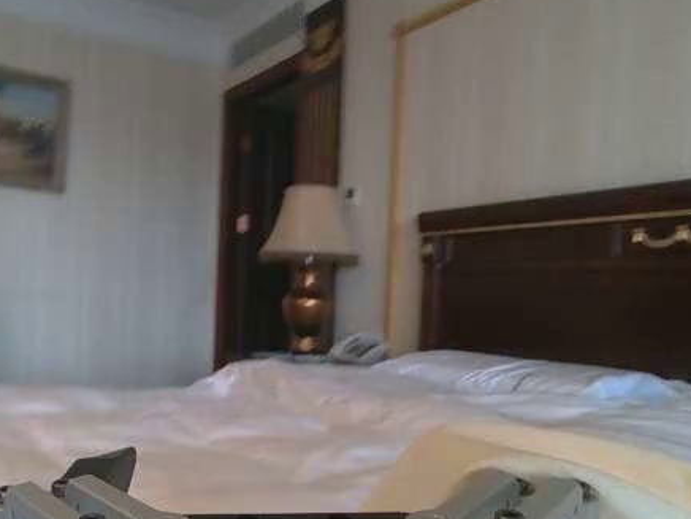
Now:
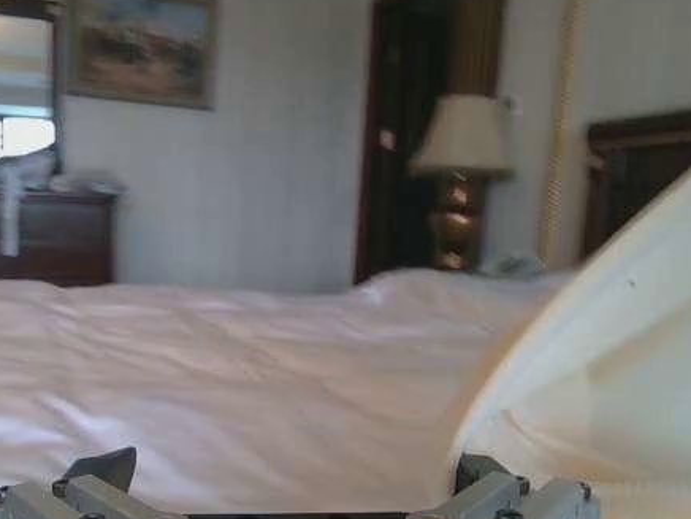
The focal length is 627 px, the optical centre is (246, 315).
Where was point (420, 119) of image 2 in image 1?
[273, 206]
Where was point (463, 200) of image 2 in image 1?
[314, 285]
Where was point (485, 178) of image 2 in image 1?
[333, 263]
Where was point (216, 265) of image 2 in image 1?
[69, 352]
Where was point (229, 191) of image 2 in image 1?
[82, 275]
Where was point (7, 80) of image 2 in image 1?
out of view
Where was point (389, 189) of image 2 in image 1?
[245, 272]
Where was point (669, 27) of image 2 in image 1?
[479, 131]
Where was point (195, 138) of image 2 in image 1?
[45, 221]
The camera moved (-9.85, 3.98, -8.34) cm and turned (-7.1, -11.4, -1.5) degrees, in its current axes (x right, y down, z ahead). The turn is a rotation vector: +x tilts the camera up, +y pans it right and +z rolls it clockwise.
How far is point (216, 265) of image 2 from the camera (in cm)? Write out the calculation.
Same point in image 1: (69, 352)
Lens distortion: small
With the camera's turn undone = (69, 352) rotated by (7.1, 11.4, 1.5) degrees = (198, 271)
Parallax in x = 198 - 216 = -18 px
Pixels from centre = 198 - 246 = -48 px
Depth = (focal length × move right - pixels from centre × move ahead) / parallax = (627 × (-9.85) - (-48) × (-8.34)) / (-18) = (-6175.95 - 400.32) / (-18) = -6576.27 / (-18) = 365.3 cm
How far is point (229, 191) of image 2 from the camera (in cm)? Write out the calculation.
Same point in image 1: (82, 275)
Lens distortion: small
With the camera's turn undone = (82, 275) rotated by (7.1, 11.4, 1.5) degrees = (211, 196)
Parallax in x = 211 - 229 = -18 px
Pixels from centre = 211 - 246 = -35 px
Depth = (focal length × move right - pixels from centre × move ahead) / parallax = (627 × (-9.85) - (-35) × (-8.34)) / (-18) = (-6175.95 - 291.9) / (-18) = -6467.85 / (-18) = 359.3 cm
